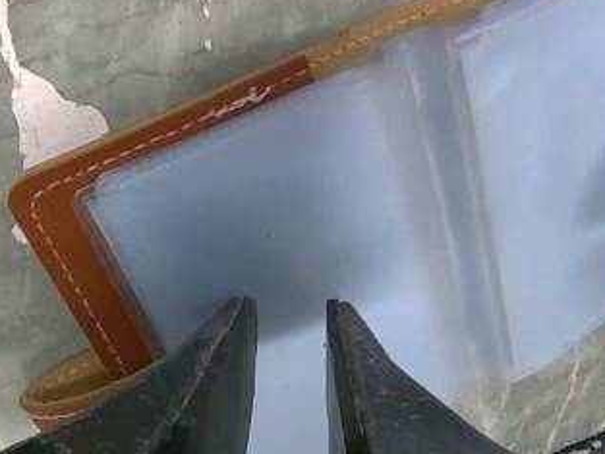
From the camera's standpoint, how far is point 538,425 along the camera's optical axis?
0.22 meters

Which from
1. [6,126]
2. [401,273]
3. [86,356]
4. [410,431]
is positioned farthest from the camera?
[401,273]

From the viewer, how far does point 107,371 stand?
6.11 inches

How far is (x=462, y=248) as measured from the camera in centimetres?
18.3

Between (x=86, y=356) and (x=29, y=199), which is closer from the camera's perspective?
(x=29, y=199)

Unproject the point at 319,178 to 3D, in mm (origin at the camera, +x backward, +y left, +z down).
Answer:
(-156, -4, -10)

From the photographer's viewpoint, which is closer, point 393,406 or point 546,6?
point 393,406

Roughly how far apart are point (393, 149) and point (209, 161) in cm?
4.1

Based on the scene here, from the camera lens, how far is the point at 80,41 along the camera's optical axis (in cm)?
13.1

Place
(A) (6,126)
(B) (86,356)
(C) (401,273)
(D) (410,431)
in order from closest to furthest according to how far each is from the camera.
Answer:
(D) (410,431) < (A) (6,126) < (B) (86,356) < (C) (401,273)

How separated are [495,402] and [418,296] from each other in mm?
51

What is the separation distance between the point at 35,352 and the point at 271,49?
0.07 m

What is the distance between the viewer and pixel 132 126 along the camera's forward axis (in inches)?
5.46

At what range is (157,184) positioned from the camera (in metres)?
0.14

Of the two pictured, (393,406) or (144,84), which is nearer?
(393,406)

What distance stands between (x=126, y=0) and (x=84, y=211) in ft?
0.12

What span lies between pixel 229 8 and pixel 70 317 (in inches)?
2.65

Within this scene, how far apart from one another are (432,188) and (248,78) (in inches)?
2.07

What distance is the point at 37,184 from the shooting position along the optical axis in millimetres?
133

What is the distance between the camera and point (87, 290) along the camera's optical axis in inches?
5.75

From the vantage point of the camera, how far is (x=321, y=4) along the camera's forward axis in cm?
14.5

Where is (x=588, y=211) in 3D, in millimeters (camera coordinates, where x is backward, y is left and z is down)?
(-187, -72, -4)

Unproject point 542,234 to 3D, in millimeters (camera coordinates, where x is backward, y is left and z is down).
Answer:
(-186, -59, 2)
